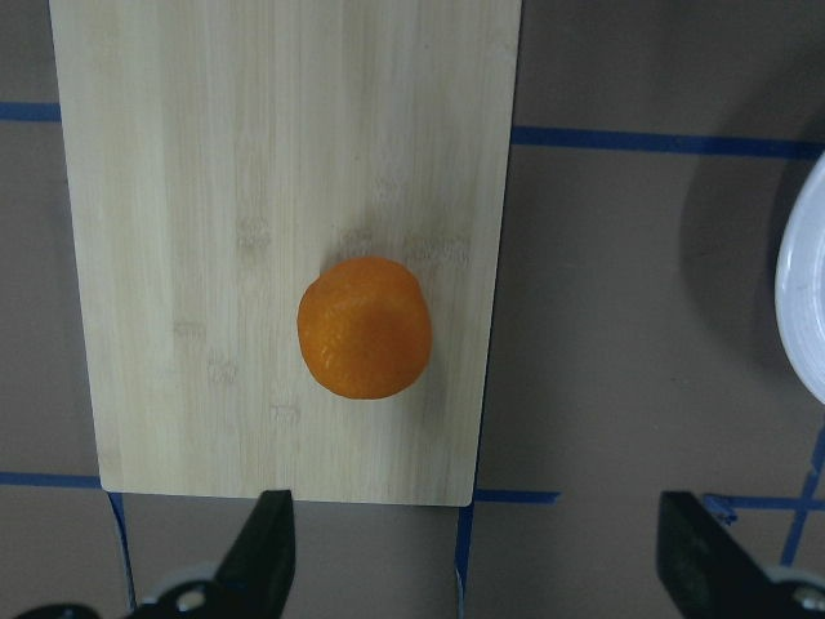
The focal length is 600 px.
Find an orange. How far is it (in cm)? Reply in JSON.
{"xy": [365, 329], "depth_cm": 28.8}
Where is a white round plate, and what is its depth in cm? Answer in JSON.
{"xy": [801, 267], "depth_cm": 33.0}
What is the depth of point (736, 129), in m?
0.335
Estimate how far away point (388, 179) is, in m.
0.334
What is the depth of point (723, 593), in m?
0.115
